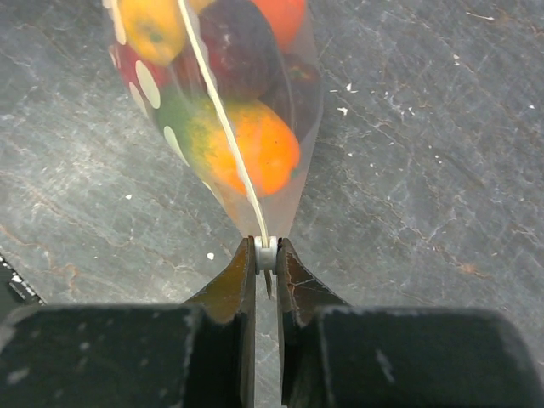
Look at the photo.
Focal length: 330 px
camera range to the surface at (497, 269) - 385 millimetres
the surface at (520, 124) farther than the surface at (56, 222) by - 67 millimetres
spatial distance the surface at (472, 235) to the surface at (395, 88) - 189 millimetres
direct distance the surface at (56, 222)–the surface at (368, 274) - 318 millimetres
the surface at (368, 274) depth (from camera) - 361 millimetres
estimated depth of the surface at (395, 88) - 352 millimetres
